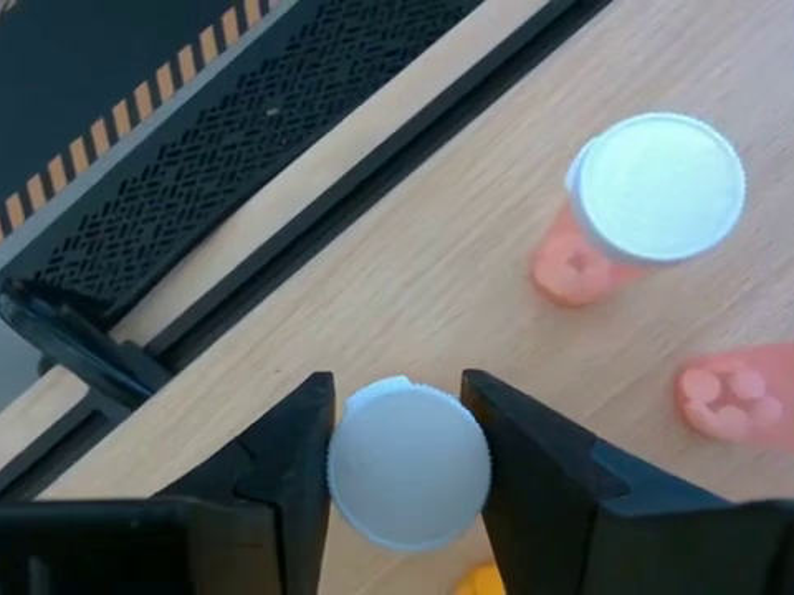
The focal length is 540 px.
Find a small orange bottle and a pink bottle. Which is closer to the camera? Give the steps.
Small orange bottle: pixel (657, 180), depth ≈ 8.9 cm
Pink bottle: pixel (778, 395), depth ≈ 11.2 cm
Depths: 8.9 < 11.2
Closer: small orange bottle
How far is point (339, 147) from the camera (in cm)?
21.3
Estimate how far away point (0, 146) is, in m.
1.28
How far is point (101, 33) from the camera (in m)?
1.28
